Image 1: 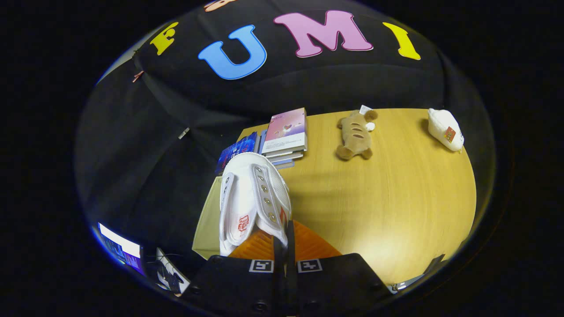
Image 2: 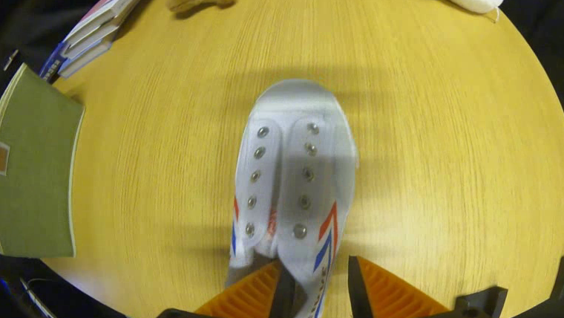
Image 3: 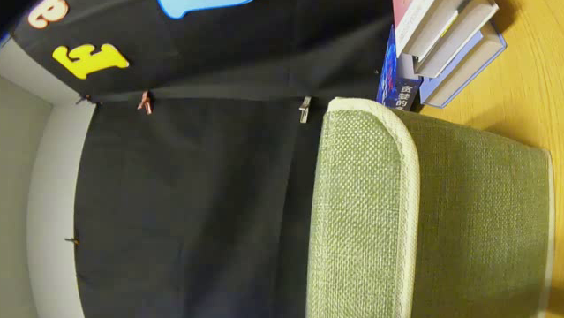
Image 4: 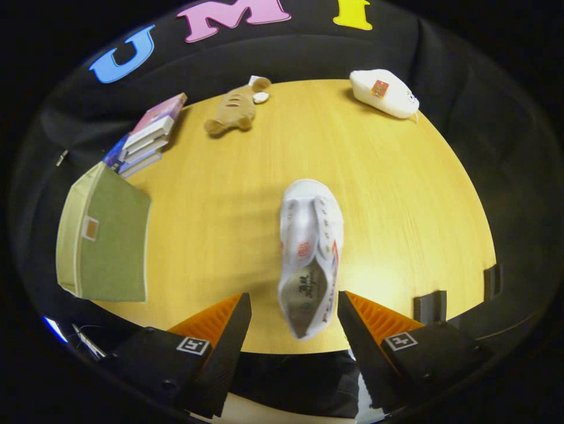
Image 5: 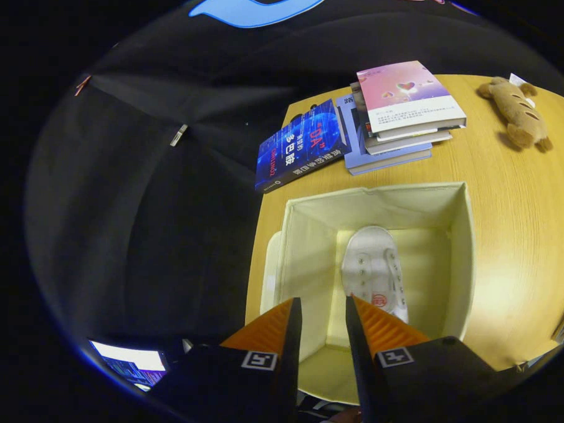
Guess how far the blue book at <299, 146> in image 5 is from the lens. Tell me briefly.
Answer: It's about 0.448 meters away.
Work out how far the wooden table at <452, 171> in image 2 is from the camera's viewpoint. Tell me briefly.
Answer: Depth: 0.189 meters.
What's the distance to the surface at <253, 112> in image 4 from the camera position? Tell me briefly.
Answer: It's 0.428 meters away.
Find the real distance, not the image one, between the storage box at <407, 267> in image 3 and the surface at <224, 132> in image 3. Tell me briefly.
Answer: approx 1.140 meters
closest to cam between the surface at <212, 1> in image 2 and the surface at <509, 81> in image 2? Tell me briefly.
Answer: The closer one is the surface at <509, 81> in image 2.
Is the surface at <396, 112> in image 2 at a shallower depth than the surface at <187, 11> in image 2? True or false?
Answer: true
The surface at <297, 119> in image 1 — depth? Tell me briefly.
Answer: Close to 0.559 meters.
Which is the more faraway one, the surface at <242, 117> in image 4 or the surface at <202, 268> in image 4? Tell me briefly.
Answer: The farther one is the surface at <242, 117> in image 4.
